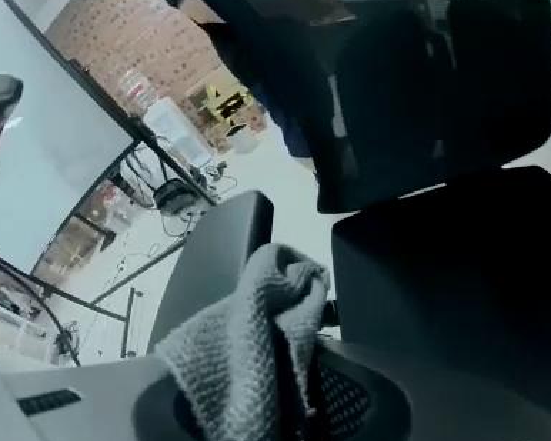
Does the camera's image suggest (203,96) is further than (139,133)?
Yes

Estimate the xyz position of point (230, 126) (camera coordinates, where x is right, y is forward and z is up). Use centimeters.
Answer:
(-59.8, 273.1, 126.0)

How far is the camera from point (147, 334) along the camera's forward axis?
138.0 centimetres

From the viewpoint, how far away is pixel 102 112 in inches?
21.94

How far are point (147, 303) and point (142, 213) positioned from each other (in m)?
2.043

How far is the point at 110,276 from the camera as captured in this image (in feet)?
8.089

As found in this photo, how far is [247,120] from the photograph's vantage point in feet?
8.728

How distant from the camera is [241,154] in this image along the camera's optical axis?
2.464 m

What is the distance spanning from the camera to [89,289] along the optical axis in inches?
104.06

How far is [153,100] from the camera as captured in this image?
8.352ft

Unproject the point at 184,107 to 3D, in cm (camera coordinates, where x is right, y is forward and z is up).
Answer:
(-132.5, 284.9, 166.4)

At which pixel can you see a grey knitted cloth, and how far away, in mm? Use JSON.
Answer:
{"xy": [246, 366], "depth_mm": 69}

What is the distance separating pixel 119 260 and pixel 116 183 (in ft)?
3.779

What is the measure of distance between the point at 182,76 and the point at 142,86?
0.573 m

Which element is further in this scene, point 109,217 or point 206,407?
point 109,217

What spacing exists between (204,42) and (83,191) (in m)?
2.870

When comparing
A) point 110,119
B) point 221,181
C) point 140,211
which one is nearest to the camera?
point 110,119

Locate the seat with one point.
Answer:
(490, 293)

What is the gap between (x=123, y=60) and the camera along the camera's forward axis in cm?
225.3
